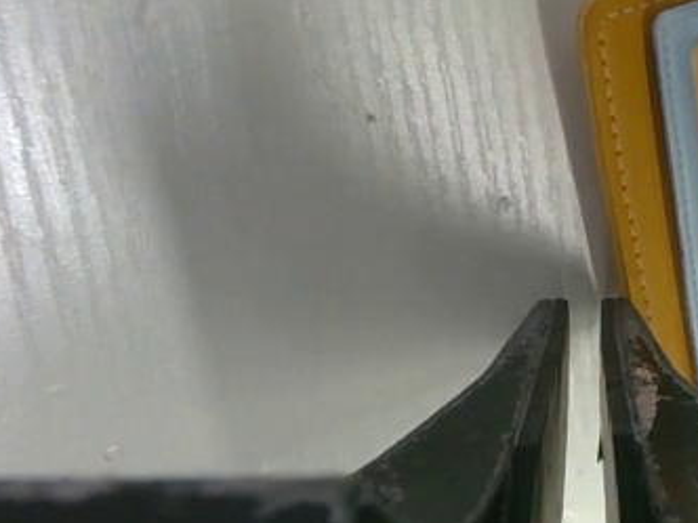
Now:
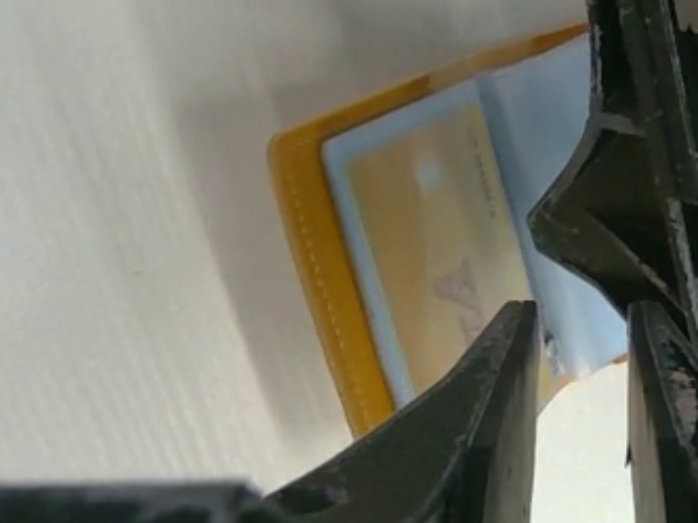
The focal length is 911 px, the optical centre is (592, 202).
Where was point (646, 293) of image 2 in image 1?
moved
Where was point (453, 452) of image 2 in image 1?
on the gripper
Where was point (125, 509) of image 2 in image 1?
on the gripper
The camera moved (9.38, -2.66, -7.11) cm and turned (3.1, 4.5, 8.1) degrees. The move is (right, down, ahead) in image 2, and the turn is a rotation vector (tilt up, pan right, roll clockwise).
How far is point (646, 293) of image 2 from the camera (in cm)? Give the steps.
Match in image 1: it moved, so can't triangulate
Estimated depth: about 20.5 cm
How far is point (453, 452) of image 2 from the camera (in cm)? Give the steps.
Match in image 1: it moves with the camera, so can't triangulate
Estimated depth: about 8.5 cm
